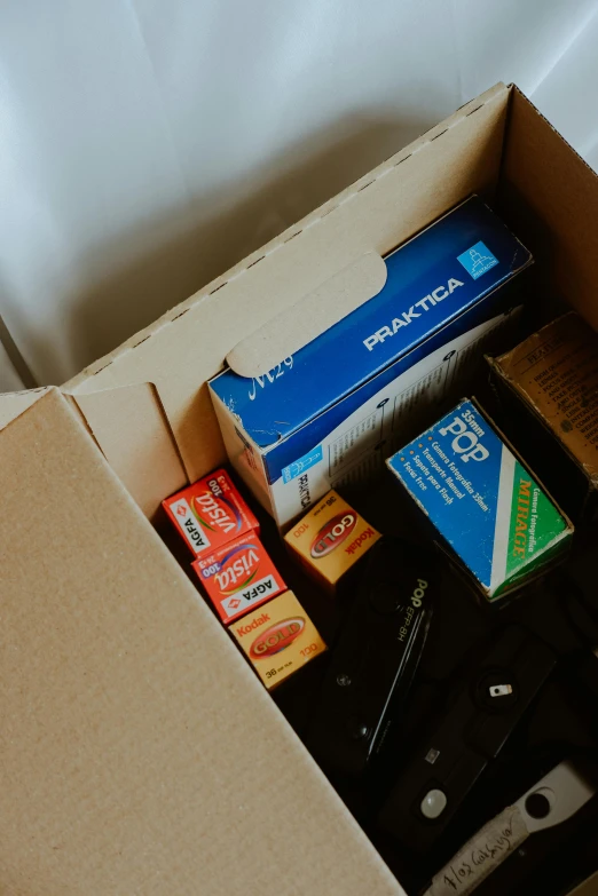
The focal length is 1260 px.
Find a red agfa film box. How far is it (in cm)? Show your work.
Pixel: (210, 513)
Edges: (164, 508), (256, 517)
Size in the image = √((256 - 164)² + (517 - 508)²) = 92 px
True size ≈ 4.4 cm
Depth = focal length · true size / size in the image = 1260 · 4.4 / 92 = 60.3 cm
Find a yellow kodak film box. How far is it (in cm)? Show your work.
Pixel: (330, 539)
Edges: (309, 573), (351, 507)
Size in the image = √((351 - 309)² + (573 - 507)²) = 78 px
True size ≈ 3.7 cm
Depth = focal length · true size / size in the image = 1260 · 3.7 / 78 = 59.8 cm
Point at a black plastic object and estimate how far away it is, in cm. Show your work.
Pixel: (374, 657)
Edges: (335, 774), (410, 545)
Size in the image = √((410 - 335)² + (774 - 545)²) = 241 px
True size ≈ 11.0 cm
Depth = focal length · true size / size in the image = 1260 · 11.0 / 241 = 57.5 cm
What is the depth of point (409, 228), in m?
0.57
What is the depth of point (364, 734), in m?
0.56
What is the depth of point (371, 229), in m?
0.56
